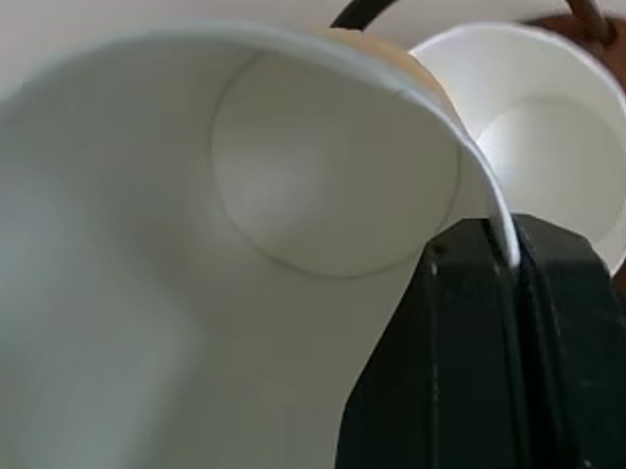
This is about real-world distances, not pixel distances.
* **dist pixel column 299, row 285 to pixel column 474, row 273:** 9.0 centimetres
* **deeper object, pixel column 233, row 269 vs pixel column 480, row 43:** Pixel column 480, row 43
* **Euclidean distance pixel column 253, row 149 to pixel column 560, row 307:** 9.8 centimetres
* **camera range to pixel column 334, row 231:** 16.2 centimetres
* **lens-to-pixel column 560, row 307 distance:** 6.9 centimetres
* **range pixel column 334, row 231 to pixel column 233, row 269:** 2.2 centimetres
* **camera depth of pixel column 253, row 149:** 15.8 centimetres
